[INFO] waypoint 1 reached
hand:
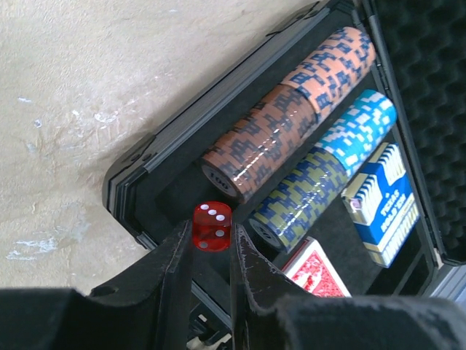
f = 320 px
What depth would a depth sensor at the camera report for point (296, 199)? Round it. 8 inches
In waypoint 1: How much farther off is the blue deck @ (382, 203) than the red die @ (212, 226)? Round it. 5 inches
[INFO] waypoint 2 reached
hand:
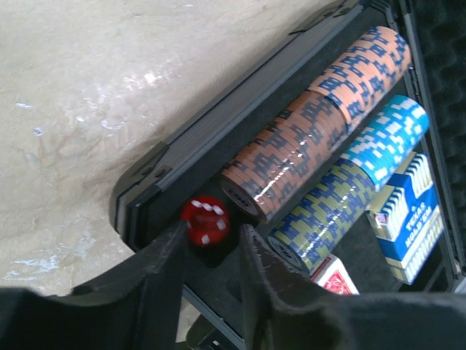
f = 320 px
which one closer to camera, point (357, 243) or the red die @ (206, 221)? the red die @ (206, 221)
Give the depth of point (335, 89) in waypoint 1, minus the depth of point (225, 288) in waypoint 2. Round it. 1 inch
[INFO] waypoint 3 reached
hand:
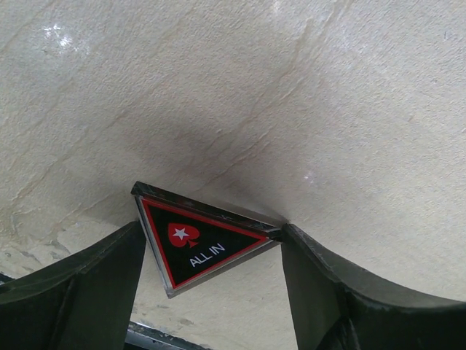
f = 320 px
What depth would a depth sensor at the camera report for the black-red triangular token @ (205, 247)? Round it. 6 inches
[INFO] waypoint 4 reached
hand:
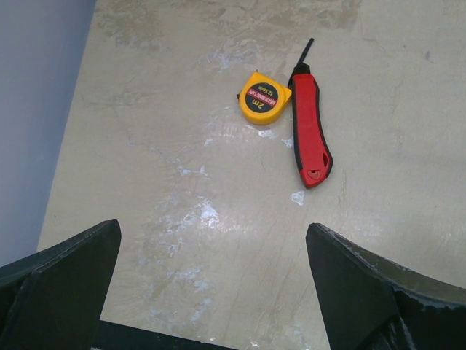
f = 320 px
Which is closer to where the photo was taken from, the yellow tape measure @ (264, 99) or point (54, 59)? the yellow tape measure @ (264, 99)
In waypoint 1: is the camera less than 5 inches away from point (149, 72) no
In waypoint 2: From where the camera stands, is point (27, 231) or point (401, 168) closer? point (27, 231)
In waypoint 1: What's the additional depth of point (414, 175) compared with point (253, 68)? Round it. 4 inches
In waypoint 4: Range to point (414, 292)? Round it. 3 inches
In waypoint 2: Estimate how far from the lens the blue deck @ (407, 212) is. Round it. 9 inches
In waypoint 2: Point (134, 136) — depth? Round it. 7 inches
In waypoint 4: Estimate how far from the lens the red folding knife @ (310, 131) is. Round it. 14 inches
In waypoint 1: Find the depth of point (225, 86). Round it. 7 inches
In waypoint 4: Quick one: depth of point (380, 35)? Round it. 16 inches
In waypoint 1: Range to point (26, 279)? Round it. 7 inches
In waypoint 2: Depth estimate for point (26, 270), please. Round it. 6 inches
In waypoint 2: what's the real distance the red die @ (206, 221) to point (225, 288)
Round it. 2 inches
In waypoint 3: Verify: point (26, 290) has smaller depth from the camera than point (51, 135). yes
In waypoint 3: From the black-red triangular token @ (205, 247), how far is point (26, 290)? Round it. 3 inches
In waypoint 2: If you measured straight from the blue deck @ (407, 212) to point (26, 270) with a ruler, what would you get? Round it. 10 inches
